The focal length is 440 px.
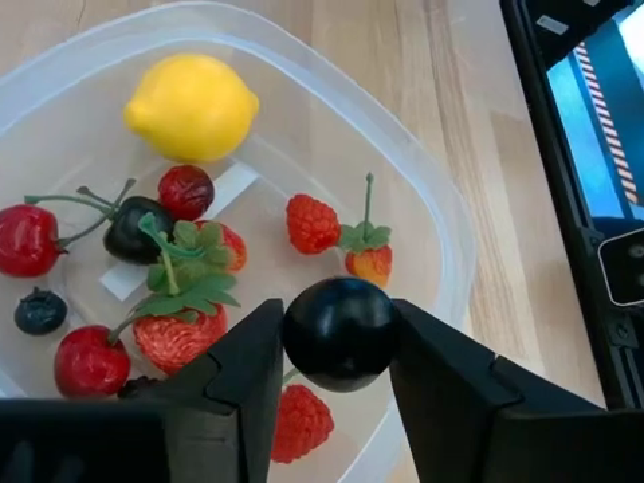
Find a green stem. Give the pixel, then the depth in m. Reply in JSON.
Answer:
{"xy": [59, 197], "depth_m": 0.160}

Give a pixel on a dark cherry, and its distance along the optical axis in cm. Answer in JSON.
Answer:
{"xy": [136, 230], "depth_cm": 14.8}

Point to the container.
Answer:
(424, 213)

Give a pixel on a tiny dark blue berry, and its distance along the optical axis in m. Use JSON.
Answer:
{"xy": [38, 313], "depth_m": 0.136}

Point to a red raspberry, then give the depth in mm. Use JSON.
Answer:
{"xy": [313, 220], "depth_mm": 186}

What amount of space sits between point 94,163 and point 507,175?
0.839ft

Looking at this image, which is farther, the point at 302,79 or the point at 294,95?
the point at 294,95

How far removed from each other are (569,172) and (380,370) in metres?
0.297

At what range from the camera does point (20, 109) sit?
135 mm

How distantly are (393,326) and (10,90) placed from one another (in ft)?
0.454

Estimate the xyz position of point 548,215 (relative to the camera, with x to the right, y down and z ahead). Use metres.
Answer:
(0.153, -0.018, 0.304)

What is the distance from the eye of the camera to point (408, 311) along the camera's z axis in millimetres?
97

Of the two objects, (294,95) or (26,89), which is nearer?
(26,89)

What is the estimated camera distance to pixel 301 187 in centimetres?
22.4

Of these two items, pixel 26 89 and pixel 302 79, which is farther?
pixel 302 79

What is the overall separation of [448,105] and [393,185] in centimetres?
9.6

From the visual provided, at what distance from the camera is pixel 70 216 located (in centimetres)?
16.9

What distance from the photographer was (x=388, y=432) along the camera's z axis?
0.150 metres

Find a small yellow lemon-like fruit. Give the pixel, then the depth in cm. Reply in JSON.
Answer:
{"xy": [192, 106], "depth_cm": 16.2}

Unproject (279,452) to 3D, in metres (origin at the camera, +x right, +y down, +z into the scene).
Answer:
(-0.015, 0.073, 0.147)

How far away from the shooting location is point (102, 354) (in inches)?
5.22

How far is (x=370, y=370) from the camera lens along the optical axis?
0.304 feet

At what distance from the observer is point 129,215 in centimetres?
14.9
